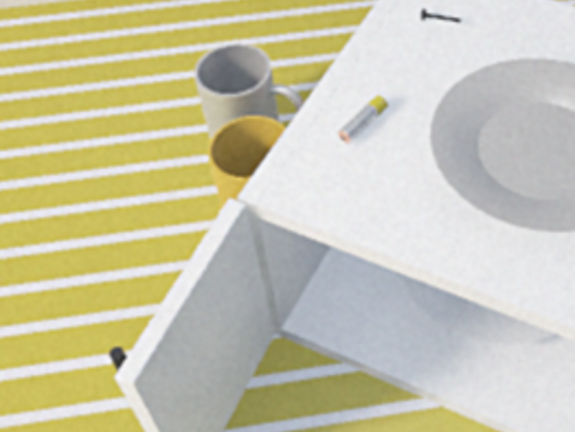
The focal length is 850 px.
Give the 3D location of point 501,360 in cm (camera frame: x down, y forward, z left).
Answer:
(13.2, 77.5, -19.4)

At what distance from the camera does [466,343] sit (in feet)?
2.587

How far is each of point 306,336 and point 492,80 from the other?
0.295m

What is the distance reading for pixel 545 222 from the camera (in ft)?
1.990

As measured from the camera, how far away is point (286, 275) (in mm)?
778

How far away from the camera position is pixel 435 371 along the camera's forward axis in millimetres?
776

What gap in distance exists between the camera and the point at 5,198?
3.167 feet

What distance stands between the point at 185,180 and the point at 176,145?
0.054m

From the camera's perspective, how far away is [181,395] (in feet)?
2.186

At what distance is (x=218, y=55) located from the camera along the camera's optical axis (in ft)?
3.019

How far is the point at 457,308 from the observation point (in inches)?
31.47

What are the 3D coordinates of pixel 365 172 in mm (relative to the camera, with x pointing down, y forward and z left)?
(-34, 669, -61)

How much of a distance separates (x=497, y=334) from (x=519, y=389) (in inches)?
2.01
